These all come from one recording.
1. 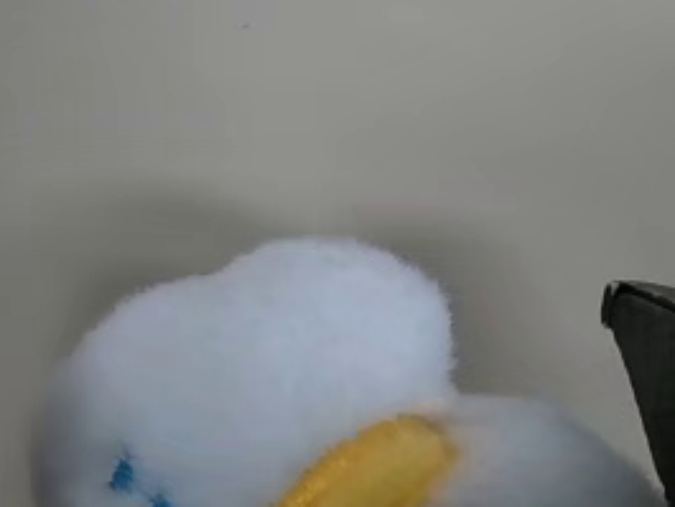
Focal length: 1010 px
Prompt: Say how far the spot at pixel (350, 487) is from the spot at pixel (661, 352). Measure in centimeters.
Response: The distance of the spot at pixel (350, 487) from the spot at pixel (661, 352) is about 3.3 cm.

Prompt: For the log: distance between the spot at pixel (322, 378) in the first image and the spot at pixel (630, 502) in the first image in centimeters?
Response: The spot at pixel (322, 378) in the first image and the spot at pixel (630, 502) in the first image are 3.0 cm apart.

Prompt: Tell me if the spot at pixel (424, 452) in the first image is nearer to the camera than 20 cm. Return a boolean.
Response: True

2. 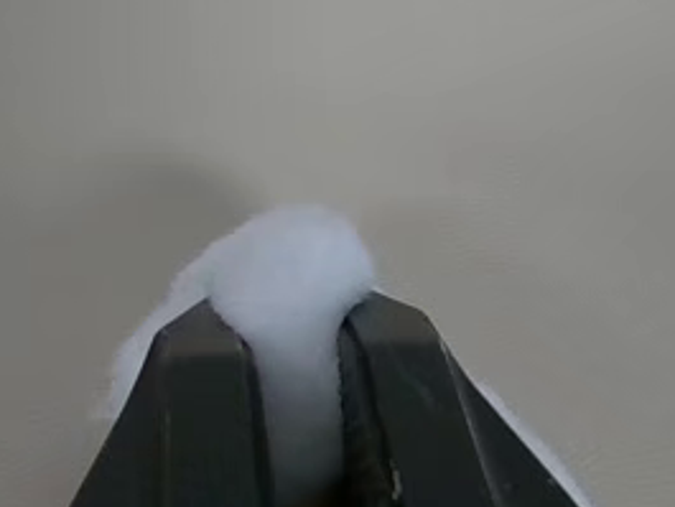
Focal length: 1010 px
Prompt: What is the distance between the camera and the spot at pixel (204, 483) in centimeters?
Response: Measured from the camera, the spot at pixel (204, 483) is 6.6 cm away.

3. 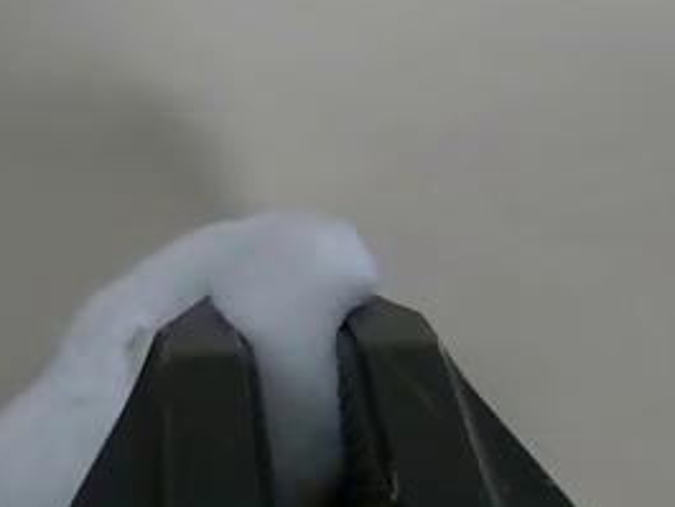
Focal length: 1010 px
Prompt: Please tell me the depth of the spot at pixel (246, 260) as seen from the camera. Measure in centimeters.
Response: The distance between the lens and the spot at pixel (246, 260) is 9.1 cm.

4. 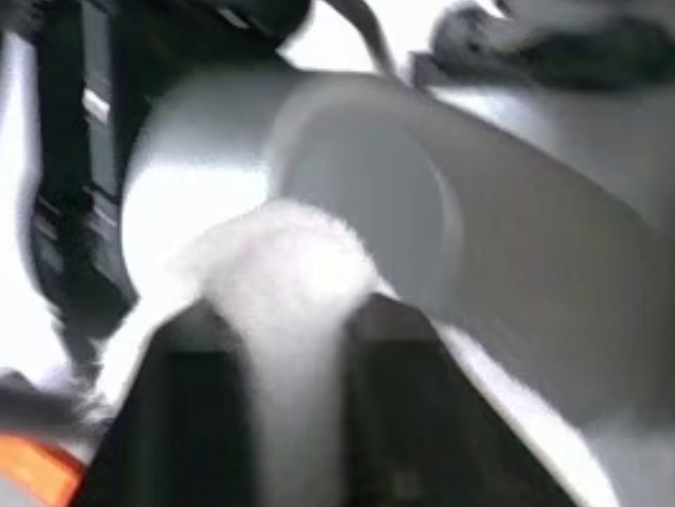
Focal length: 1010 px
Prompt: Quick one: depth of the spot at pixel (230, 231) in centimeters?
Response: The distance from the camera to the spot at pixel (230, 231) is 9.9 cm.

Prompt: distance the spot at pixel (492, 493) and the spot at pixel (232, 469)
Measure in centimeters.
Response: The direct distance between the spot at pixel (492, 493) and the spot at pixel (232, 469) works out to 1.9 cm.

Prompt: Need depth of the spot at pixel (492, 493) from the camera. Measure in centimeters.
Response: The camera sees the spot at pixel (492, 493) at a depth of 7.4 cm.

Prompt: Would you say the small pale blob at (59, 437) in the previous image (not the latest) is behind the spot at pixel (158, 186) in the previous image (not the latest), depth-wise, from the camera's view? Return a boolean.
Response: False

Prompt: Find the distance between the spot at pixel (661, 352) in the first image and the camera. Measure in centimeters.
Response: The range from the camera to the spot at pixel (661, 352) in the first image is 10.2 cm.

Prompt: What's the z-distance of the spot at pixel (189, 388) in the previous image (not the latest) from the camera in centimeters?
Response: The spot at pixel (189, 388) in the previous image (not the latest) appears at a camera distance of 7.4 cm.

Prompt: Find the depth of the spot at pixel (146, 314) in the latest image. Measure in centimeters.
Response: The spot at pixel (146, 314) in the latest image lies at roughly 9.4 cm from the camera.

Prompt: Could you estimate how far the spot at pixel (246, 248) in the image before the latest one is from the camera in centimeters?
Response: The spot at pixel (246, 248) in the image before the latest one lies at roughly 9.2 cm from the camera.

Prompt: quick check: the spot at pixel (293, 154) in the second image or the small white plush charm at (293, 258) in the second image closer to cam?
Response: The spot at pixel (293, 154) in the second image and the small white plush charm at (293, 258) in the second image differ in depth, and the closer of them is the small white plush charm at (293, 258) in the second image.

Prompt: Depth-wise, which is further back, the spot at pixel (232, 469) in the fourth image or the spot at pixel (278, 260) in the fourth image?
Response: From the camera's viewpoint, the farther of the spot at pixel (232, 469) in the fourth image and the spot at pixel (278, 260) in the fourth image is the spot at pixel (278, 260) in the fourth image.

